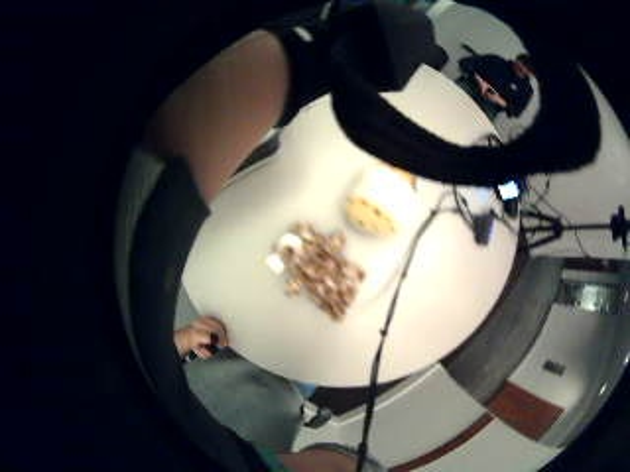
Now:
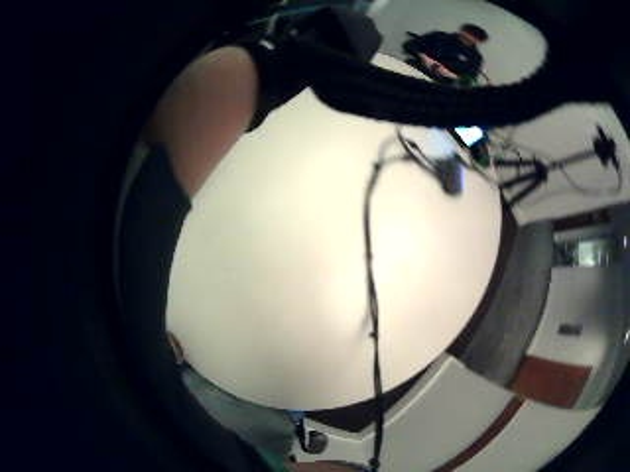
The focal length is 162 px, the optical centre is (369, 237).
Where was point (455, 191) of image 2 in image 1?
[483, 242]
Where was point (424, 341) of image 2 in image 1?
[434, 347]
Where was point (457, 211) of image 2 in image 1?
[480, 256]
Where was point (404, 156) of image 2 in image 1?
[454, 209]
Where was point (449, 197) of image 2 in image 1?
[477, 246]
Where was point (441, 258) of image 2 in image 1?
[460, 292]
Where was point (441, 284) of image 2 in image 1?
[456, 310]
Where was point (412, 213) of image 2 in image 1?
[449, 258]
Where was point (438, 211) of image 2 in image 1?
[467, 257]
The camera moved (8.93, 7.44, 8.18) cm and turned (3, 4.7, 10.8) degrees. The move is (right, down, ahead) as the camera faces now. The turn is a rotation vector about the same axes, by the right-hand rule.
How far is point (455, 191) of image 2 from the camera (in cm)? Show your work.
In image 1: (483, 242)
Lens distortion: too large to triangulate
Depth by eye: about 28.6 cm
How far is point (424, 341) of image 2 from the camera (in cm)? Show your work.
In image 1: (434, 347)
Lens distortion: too large to triangulate
Depth by eye: about 24.6 cm
